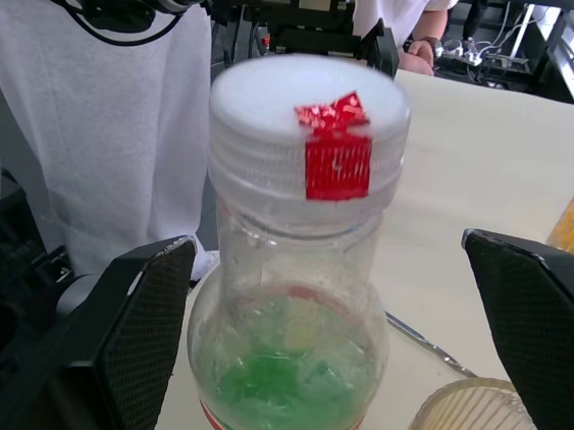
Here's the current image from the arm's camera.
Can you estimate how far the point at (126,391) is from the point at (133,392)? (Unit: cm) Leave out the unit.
0.2
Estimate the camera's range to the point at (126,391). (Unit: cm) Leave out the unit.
6.2
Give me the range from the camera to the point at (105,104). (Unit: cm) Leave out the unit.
60.5
